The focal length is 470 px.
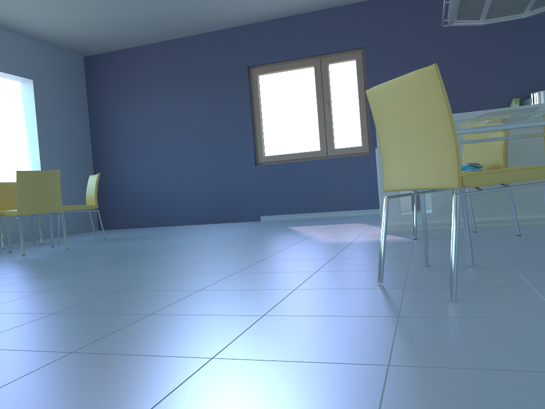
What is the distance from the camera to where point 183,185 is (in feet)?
20.9

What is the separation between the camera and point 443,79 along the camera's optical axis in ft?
17.4

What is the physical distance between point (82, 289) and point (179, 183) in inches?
173

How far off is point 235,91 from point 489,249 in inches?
173

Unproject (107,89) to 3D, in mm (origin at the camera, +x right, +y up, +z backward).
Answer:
(-2328, 1621, -6672)

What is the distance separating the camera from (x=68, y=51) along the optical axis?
650 centimetres

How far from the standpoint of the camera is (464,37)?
5203 mm

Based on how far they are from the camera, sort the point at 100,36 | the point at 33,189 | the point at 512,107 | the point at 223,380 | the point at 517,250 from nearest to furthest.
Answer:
the point at 223,380 < the point at 517,250 < the point at 512,107 < the point at 33,189 < the point at 100,36

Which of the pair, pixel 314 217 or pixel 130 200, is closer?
pixel 314 217

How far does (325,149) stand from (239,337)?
4.76 meters

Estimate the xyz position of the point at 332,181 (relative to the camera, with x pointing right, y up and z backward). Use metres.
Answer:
(0.73, 0.28, -5.74)

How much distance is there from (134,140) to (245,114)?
1678 millimetres

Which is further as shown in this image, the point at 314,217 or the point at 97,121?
the point at 97,121

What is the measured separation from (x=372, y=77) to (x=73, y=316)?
15.5 ft

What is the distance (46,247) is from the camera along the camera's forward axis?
14.9 feet

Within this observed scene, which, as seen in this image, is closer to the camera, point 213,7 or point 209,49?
point 213,7

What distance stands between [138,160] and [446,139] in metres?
5.70

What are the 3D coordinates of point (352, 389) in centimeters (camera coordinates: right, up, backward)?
(14, -33, -85)

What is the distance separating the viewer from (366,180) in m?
5.61

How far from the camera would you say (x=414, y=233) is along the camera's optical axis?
291cm

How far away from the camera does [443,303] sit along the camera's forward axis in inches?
54.3

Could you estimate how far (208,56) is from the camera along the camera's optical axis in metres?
6.16

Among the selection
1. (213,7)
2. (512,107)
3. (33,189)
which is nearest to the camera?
(512,107)
